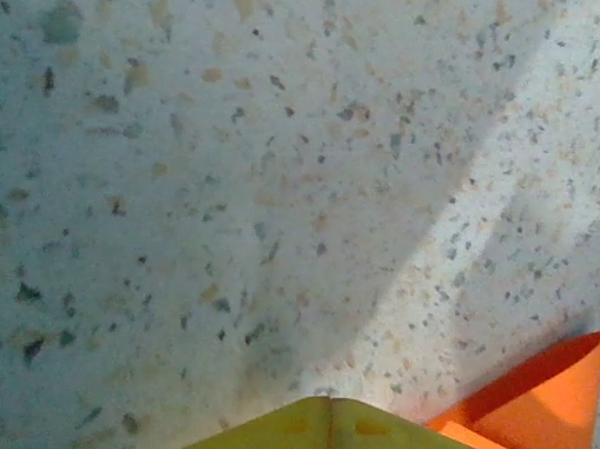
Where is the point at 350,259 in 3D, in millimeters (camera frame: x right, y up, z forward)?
(9, -6, 94)

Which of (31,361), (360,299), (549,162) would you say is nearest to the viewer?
(31,361)

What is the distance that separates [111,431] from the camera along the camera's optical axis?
0.08m

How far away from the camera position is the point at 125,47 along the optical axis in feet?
0.22

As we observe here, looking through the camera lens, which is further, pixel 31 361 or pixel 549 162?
pixel 549 162

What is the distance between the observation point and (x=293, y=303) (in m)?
0.09

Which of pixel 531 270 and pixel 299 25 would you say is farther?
pixel 531 270

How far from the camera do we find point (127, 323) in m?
0.07

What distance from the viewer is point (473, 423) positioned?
12.1cm

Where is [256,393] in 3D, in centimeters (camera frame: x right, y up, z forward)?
(-0.7, -2.8, 9.0)

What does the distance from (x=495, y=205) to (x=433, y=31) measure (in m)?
0.04

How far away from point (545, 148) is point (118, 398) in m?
0.10

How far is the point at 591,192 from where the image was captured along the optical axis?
13.3 centimetres

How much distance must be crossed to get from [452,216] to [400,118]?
25 millimetres

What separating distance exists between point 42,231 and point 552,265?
0.375ft

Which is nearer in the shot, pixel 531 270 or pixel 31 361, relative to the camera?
pixel 31 361

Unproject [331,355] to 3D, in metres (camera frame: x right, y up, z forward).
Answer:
(0.006, -0.024, 0.097)

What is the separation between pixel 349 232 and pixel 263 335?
0.074 ft

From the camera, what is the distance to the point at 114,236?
0.234 ft

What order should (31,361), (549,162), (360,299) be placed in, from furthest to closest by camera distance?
(549,162) → (360,299) → (31,361)

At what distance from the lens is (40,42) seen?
6.2 cm

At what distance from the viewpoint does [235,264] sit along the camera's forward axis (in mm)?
82
